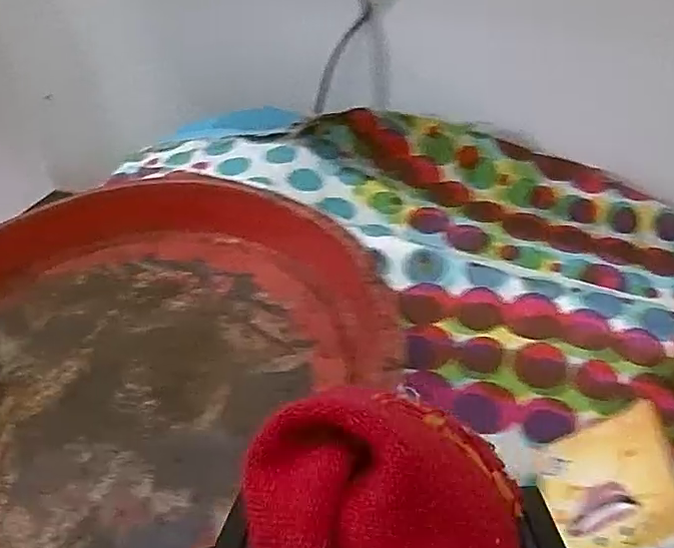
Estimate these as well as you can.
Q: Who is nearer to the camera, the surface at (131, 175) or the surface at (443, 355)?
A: surface at (443, 355)
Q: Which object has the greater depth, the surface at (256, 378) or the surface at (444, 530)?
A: surface at (256, 378)
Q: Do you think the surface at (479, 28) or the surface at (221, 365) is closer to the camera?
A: surface at (221, 365)
